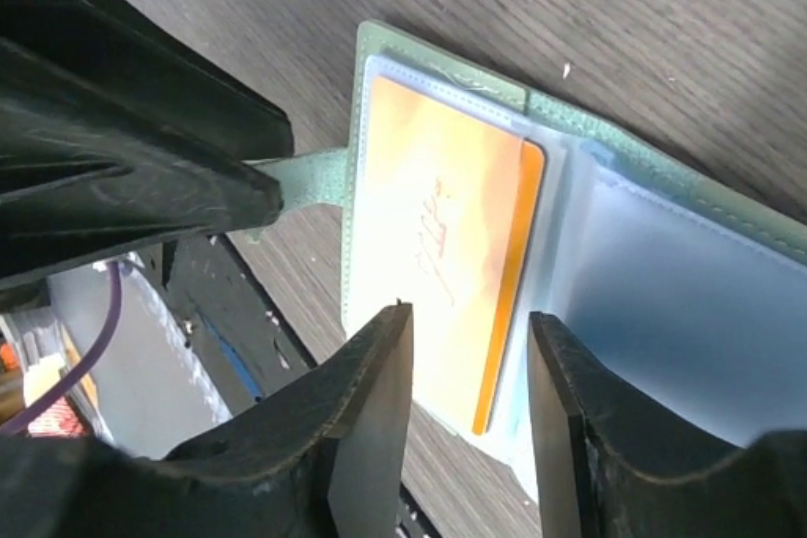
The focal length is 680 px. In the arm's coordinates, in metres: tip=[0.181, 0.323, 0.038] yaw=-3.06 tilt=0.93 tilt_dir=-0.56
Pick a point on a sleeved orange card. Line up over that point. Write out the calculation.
Sleeved orange card: pixel (452, 172)
Where the gripper would land: (517, 300)
Error right in the image ~ -0.021 m
Error up in the image ~ 0.027 m
Image right, in the arm's axes = (cos(yaw), sin(yaw)) = (cos(-3.06), sin(-3.06)) = (-0.997, -0.082)
Image up, in the arm's axes = (-sin(yaw), cos(yaw)) = (0.082, -0.997)
Move = error right * image right + error up * image up = -0.021 * (-0.997, -0.082) + 0.027 * (0.082, -0.997) = (0.023, -0.025) m
Goal = tip + move = (0.181, 0.323) + (0.023, -0.025) = (0.204, 0.298) m
Length of the move = sqrt(0.023**2 + (-0.025)**2) = 0.034 m
Lined up before the move (within 0.02 m)? 0.034 >= 0.02, so no
